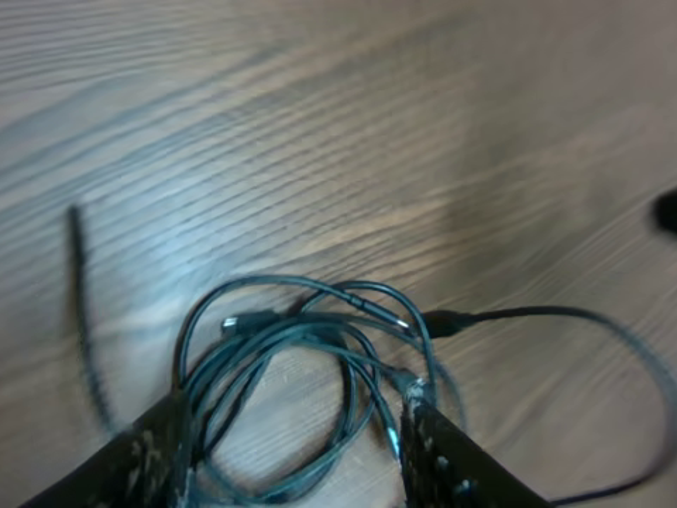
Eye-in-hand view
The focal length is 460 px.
Query: How far are the spot at pixel (226,134) and the spot at pixel (294,484) from each other, in centimeters?
Result: 20.0cm
Query: What depth would a depth sensor at the camera report for the spot at pixel (562,133), in centimeters?
Result: 39.1cm
Query: Along the viewing direction, how far away is the spot at pixel (226,134), in centimeters?
Result: 25.9cm
Query: Say which is more distant from the camera: the spot at pixel (467,298) or the spot at pixel (302,394).
Result: The spot at pixel (467,298)
Query: please estimate depth for the spot at pixel (523,234)
(Unit: centimeters)
Result: 35.7cm
Query: What distance separates the spot at pixel (467,298) from the spot at pixel (562,133), in centimeters?
Result: 17.4cm
Query: What is the Euclidean distance between the spot at pixel (302,394) and the spot at pixel (41,229), in centimeters?
Result: 16.3cm
